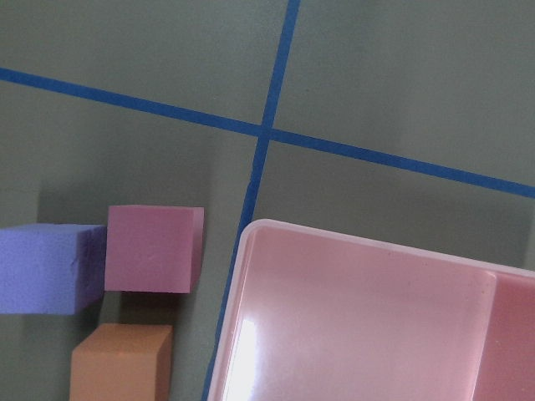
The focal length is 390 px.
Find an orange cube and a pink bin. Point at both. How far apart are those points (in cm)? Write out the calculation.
Orange cube: at (121, 363), depth ~ 27.3 cm
Pink bin: at (337, 317), depth ~ 34.4 cm
Offset across the image ~ 16.6 cm
Depth offset = 34.4 - 27.3 = 7.1 cm
Total distance = sqrt(offset across the image**2 + depth offset**2) = sqrt(16.6**2 + 7.1**2) = 18.1 cm
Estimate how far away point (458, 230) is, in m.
0.351
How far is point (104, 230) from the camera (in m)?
0.327
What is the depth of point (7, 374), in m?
0.329
